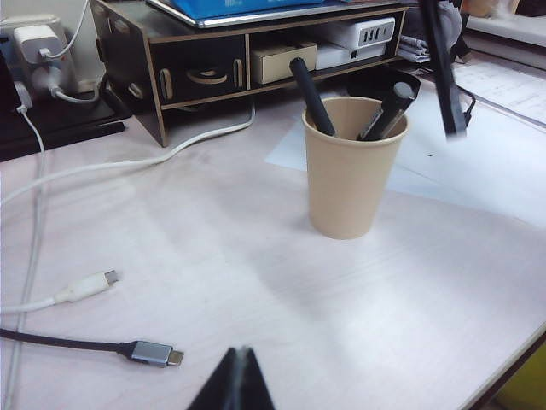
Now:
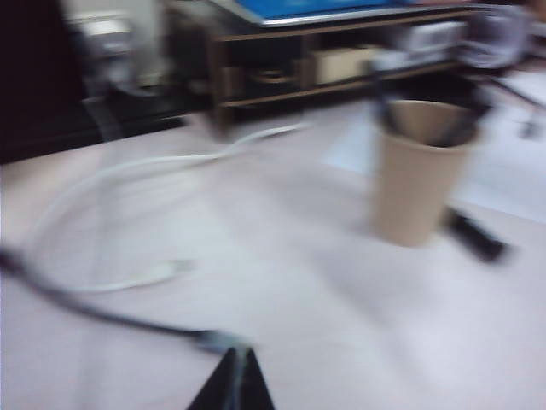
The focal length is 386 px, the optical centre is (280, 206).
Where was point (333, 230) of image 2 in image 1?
[273, 229]
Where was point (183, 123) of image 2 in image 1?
[124, 128]
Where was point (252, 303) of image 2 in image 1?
[186, 309]
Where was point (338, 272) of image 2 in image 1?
[275, 270]
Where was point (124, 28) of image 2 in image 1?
[58, 32]
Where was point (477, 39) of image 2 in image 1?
[414, 34]
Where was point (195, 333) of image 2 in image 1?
[126, 345]
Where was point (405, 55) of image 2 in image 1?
[346, 52]
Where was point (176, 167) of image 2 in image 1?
[113, 174]
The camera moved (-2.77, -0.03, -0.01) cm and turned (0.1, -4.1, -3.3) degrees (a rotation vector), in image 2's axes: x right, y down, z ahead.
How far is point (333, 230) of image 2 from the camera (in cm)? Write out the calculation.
In image 1: (273, 229)
Lens distortion: small
Corrected for the turn = (273, 229) rotated by (-0.1, 4.1, 3.3) degrees = (299, 230)
Parallax in x = 299 - 333 = -34 px
Pixels from centre = 299 - 280 = 19 px
Depth = (focal length * move right - pixels from centre * move ahead) / parallax = (386 * (-2.77) - 19 * (-0.01)) / (-34) = (-1069.22 - (-0.19)) / (-34) = -1069.03 / (-34) = 31.4 cm
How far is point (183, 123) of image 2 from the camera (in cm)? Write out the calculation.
In image 1: (124, 128)
Lens distortion: small
Corrected for the turn = (124, 128) rotated by (-0.1, 4.1, 3.3) degrees = (160, 123)
Parallax in x = 160 - 183 = -23 px
Pixels from centre = 160 - 280 = -120 px
Depth = (focal length * move right - pixels from centre * move ahead) / parallax = (386 * (-2.77) - (-120) * (-0.01)) / (-23) = (-1069.22 - 1.2) / (-23) = -1070.42 / (-23) = 46.5 cm
